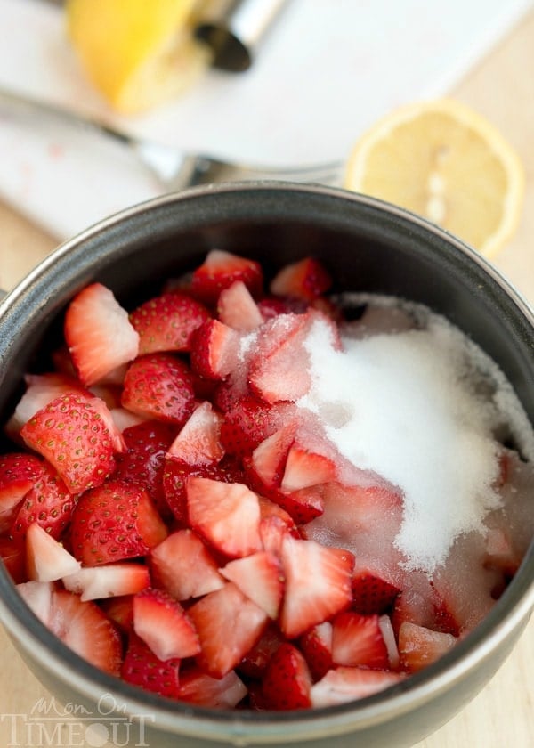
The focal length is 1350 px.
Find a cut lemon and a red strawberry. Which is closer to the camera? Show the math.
Cut lemon: at (442, 170), depth ≈ 51.0 cm
Red strawberry: at (98, 334), depth ≈ 41.3 cm
Compare the depths: 41.3 < 51.0
Answer: red strawberry
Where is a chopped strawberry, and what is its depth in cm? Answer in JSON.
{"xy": [313, 584], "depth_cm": 36.9}
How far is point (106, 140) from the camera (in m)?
0.548
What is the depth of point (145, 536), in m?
0.382
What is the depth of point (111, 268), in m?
0.420
